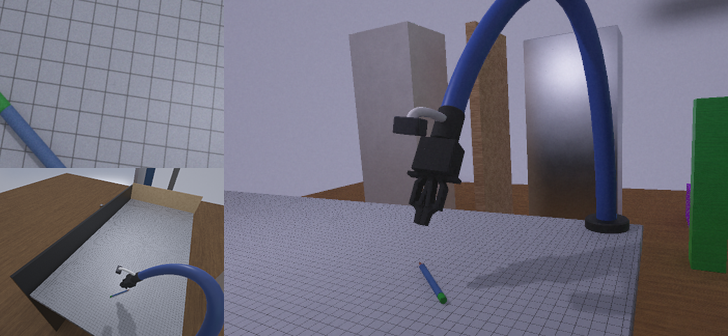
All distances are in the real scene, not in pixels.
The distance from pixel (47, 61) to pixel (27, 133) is 5.3 cm.
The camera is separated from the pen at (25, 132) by 20.5 cm.
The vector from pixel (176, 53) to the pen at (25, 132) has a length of 12.5 cm.
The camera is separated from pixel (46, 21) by 22.9 cm.
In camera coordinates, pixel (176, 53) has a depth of 24.1 cm.
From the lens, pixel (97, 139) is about 22.2 cm away.
